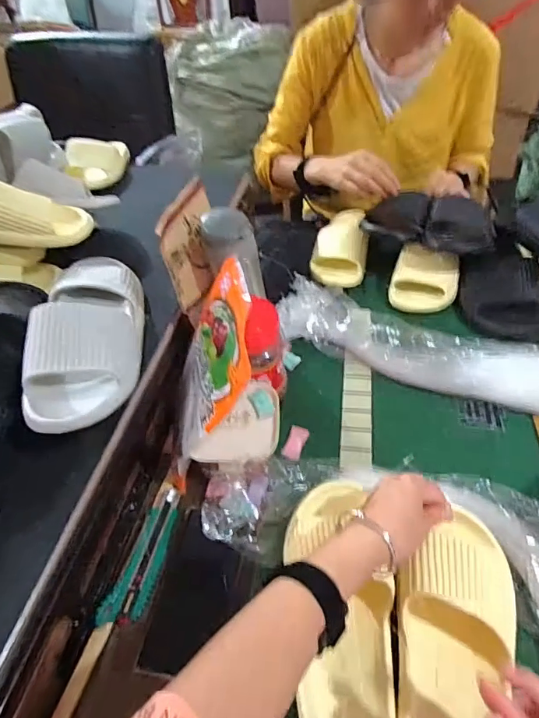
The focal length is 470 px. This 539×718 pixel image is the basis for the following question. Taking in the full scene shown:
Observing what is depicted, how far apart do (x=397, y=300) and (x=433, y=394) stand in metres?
0.201

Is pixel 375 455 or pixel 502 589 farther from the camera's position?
pixel 375 455

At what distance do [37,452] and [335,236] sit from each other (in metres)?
0.620

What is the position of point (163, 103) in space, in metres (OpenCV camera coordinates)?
(-0.295, -0.716, 1.302)

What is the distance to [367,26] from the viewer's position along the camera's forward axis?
84.0 cm

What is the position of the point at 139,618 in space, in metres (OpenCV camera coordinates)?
(-0.128, 0.257, 0.461)

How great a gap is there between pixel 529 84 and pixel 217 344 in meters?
1.714

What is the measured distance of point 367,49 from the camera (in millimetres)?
858

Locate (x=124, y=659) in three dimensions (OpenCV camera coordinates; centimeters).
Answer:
(-13.9, 28.8, 44.4)

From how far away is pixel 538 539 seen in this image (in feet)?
1.492

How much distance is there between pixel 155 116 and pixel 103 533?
3.880ft

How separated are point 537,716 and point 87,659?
38.1cm

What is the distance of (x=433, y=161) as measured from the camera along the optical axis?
0.969 meters

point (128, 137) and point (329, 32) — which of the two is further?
point (128, 137)

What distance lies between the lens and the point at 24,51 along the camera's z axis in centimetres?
133.2

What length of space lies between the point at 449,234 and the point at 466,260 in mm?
54

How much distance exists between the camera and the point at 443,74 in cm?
85.5

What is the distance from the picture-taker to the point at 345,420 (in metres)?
0.618

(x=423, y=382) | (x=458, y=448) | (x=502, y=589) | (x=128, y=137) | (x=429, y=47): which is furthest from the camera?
(x=128, y=137)

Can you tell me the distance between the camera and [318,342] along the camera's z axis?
0.695 m

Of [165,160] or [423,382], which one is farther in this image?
[165,160]

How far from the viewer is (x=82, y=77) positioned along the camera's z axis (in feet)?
4.132

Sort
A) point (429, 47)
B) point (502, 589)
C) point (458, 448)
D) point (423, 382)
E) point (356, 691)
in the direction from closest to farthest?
point (356, 691) < point (502, 589) < point (458, 448) < point (423, 382) < point (429, 47)
